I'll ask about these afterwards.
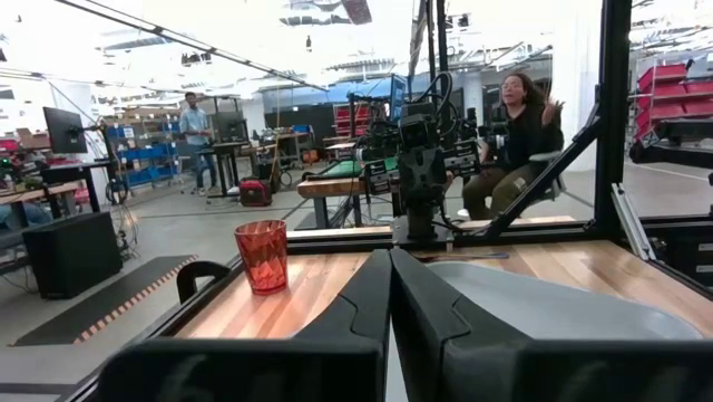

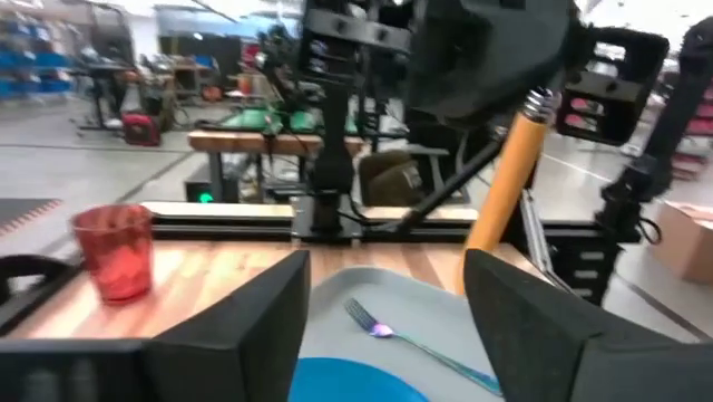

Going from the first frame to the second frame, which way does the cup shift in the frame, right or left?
Left
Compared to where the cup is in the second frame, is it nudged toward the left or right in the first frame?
Right
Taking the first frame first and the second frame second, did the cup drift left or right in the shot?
Left
